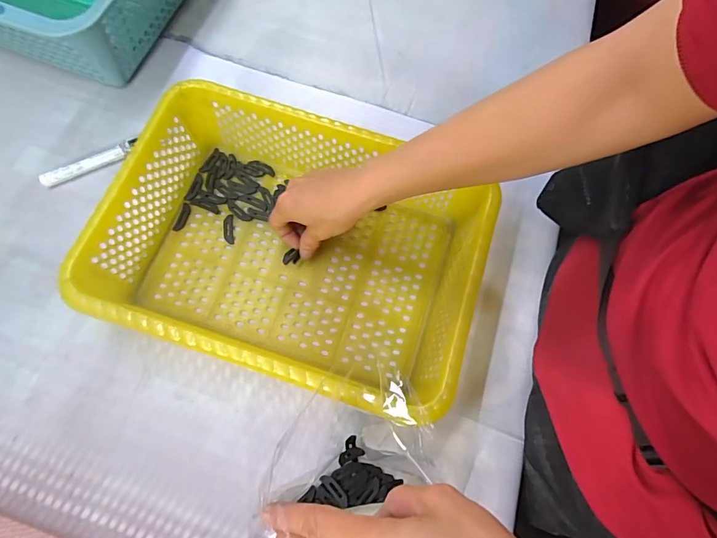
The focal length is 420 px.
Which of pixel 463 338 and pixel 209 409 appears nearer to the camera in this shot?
pixel 463 338

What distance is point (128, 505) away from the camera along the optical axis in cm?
39.0

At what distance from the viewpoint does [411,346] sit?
44.3cm

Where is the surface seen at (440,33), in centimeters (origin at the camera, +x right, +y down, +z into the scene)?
(11.4, -32.8, 58.4)

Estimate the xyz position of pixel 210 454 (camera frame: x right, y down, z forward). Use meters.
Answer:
(-0.143, 0.179, 0.404)

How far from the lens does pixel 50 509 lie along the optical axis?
0.385m

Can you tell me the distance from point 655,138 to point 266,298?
1.208ft

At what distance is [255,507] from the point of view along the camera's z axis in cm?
39.3

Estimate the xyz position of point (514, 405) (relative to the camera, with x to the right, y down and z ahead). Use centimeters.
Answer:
(15.8, 13.9, 42.5)

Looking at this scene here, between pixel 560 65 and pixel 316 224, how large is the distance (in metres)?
0.232

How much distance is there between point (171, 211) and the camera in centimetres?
47.1

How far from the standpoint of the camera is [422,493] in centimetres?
22.1

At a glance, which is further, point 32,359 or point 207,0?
point 207,0

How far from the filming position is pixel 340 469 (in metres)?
0.400

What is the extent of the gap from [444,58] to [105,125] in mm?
446

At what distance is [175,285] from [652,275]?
432 mm

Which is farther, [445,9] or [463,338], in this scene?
[445,9]

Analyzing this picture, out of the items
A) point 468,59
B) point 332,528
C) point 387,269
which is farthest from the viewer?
point 468,59

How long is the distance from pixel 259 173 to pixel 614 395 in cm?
41.5

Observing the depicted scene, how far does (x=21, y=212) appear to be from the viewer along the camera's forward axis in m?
0.469

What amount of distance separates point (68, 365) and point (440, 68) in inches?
22.21

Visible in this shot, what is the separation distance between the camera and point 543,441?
37.9cm

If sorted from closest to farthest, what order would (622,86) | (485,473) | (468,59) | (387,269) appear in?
1. (622,86)
2. (485,473)
3. (387,269)
4. (468,59)
